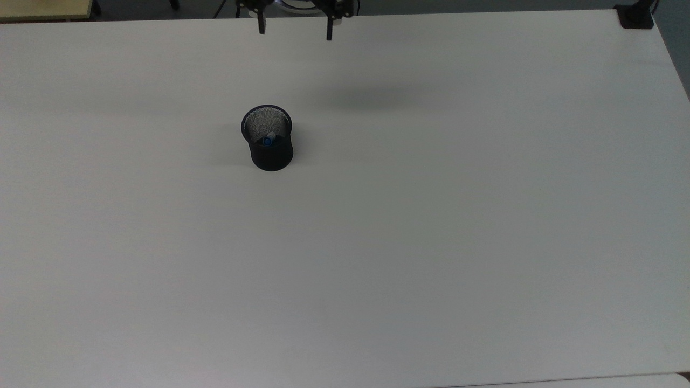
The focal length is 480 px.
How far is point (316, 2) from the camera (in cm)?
60.4
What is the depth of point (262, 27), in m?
0.66
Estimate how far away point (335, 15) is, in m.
0.63
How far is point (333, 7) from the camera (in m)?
0.63
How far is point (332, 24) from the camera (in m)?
0.65
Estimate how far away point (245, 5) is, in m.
0.62
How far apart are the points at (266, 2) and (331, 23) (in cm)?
9.1
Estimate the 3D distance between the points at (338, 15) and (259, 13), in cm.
10.4
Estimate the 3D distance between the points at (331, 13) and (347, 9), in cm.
2.3
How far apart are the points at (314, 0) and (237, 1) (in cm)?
10.0
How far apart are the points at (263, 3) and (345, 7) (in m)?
0.10
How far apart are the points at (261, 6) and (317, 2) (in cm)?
7.3
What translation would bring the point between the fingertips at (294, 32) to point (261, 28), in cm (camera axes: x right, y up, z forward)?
-4.3, -0.1, -1.7
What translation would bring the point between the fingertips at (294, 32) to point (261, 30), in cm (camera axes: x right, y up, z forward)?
-4.4, -0.3, -1.5
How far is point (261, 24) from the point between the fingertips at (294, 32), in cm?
4.7
